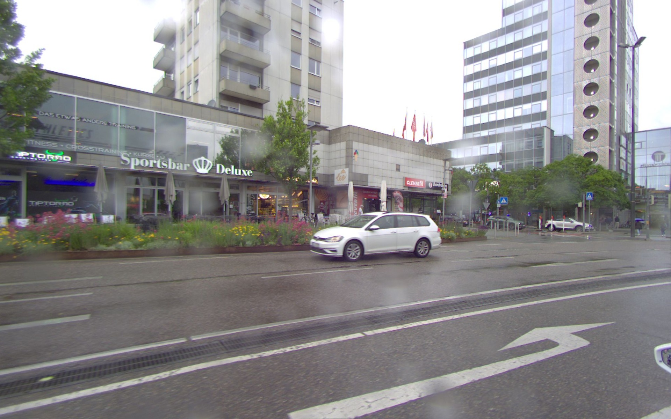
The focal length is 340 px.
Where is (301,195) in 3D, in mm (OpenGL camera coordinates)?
(-3228, 1356, -30013)

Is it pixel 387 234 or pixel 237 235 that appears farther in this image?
pixel 237 235

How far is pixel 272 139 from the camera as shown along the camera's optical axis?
2148 cm

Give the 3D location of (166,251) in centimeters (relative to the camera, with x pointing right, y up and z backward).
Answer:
(-510, -113, -1022)

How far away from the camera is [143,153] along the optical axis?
20.5m

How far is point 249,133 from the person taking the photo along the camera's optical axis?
1096 inches

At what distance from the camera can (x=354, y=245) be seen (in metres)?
10.1

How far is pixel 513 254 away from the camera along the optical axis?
1167cm

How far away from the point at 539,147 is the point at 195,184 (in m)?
58.6

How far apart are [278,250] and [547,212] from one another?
62.5 m

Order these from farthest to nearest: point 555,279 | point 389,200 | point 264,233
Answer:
point 389,200 > point 264,233 > point 555,279

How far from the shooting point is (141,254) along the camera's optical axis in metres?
9.79

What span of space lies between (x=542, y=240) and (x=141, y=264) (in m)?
17.7

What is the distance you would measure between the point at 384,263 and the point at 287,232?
3.73 meters

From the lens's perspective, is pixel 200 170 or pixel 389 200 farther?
pixel 389 200

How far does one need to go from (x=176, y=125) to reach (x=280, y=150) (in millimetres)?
6741

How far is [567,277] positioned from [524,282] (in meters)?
1.43

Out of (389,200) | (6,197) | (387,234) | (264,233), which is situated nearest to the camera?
(387,234)

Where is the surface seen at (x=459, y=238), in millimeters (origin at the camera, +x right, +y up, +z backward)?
(6056, -1251, -17157)

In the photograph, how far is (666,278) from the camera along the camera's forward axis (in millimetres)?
7794

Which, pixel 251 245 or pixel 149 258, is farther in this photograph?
pixel 251 245

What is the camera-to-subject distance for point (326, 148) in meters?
28.9

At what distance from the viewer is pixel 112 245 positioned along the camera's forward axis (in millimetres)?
9776
